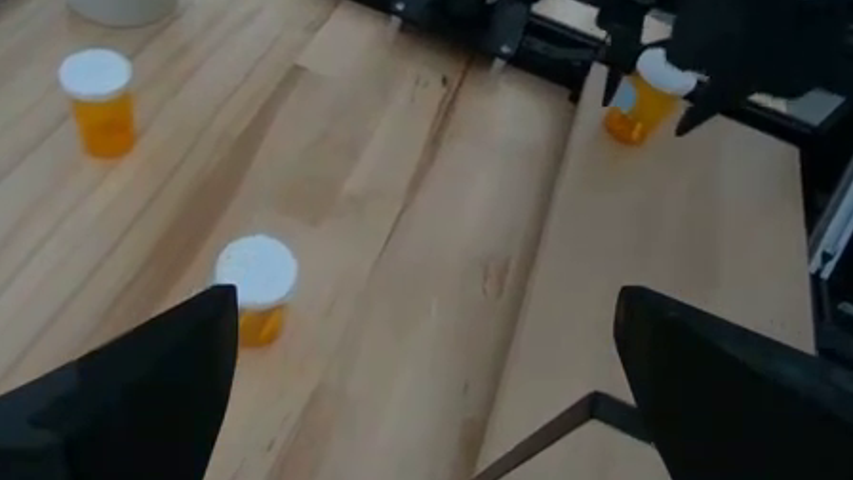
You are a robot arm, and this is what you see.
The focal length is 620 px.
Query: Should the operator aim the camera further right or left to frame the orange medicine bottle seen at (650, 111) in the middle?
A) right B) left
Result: A
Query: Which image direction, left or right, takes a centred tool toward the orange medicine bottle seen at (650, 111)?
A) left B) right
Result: B
